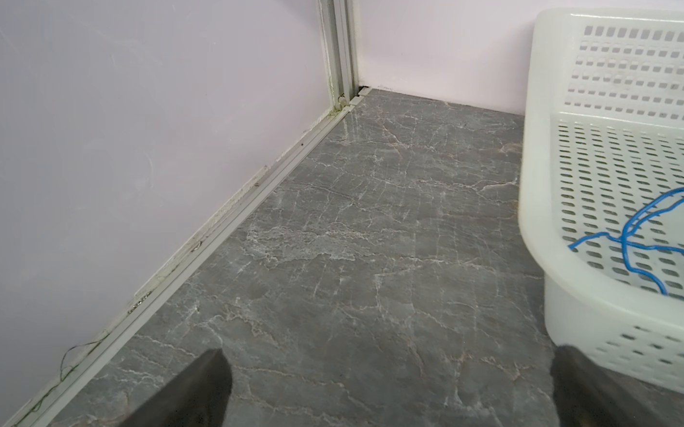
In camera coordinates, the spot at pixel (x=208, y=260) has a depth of 11.0 inches.
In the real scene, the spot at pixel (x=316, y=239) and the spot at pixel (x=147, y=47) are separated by 7.6 inches, point to point.
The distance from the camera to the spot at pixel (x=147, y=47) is 10.4 inches.
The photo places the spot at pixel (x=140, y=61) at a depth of 10.4 inches.
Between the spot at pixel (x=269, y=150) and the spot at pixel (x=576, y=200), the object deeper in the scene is the spot at pixel (x=269, y=150).
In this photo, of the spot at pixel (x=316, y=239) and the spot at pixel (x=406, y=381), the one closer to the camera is the spot at pixel (x=406, y=381).
